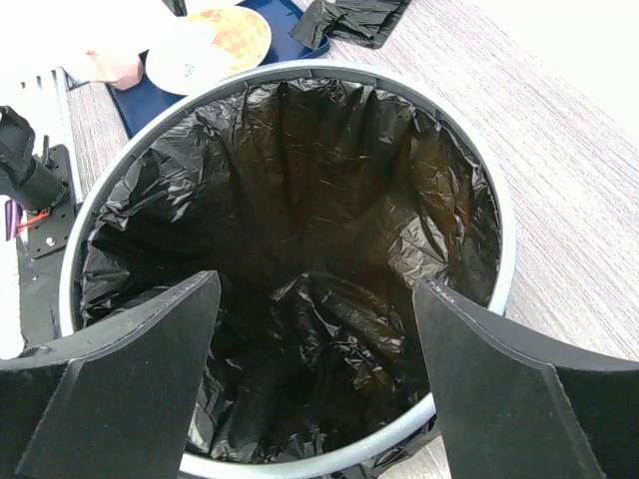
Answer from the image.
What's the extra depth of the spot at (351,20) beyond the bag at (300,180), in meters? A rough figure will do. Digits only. 0.32
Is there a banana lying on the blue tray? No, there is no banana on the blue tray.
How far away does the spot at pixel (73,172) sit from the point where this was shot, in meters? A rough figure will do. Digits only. 0.60
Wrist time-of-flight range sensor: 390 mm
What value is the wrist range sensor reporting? The wrist range sensor reports 390 mm.
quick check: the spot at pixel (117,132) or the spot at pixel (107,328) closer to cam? spot at pixel (107,328)
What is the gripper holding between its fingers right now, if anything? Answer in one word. Nothing
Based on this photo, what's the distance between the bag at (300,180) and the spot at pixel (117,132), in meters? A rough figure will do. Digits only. 0.44
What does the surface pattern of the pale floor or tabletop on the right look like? Fine streaky grey lines
